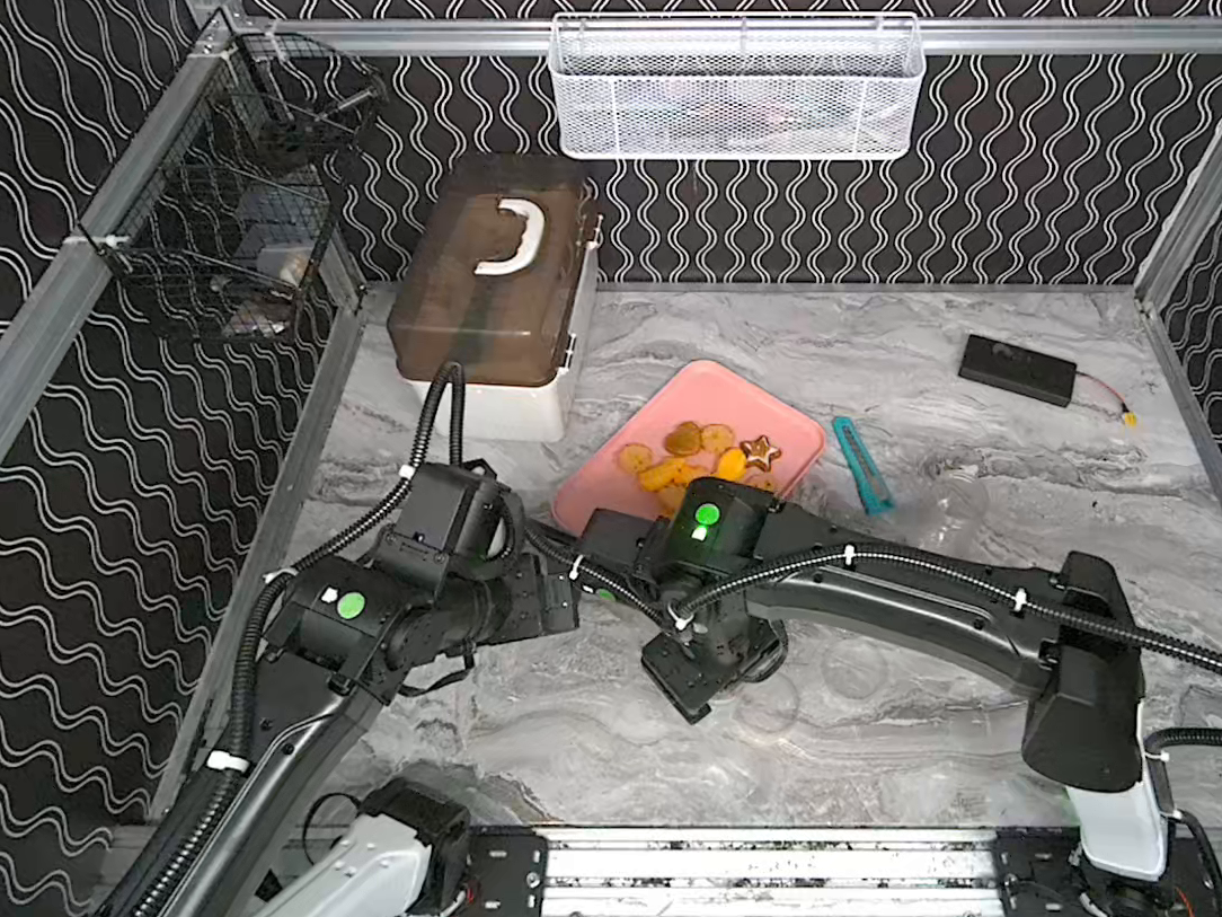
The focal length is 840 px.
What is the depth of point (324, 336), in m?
1.21
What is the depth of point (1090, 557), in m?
0.49
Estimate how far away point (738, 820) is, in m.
0.80
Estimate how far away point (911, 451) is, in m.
1.06
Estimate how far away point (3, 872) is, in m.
0.66
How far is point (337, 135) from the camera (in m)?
0.91
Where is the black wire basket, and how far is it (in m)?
(222, 209), 0.956 m
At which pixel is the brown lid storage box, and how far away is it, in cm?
(498, 274), 96.3 cm
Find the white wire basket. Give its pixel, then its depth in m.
(701, 77), 0.608 m
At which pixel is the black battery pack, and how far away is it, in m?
(994, 363), 1.120 m
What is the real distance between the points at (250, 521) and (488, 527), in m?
0.61
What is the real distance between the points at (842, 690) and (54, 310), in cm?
78.4
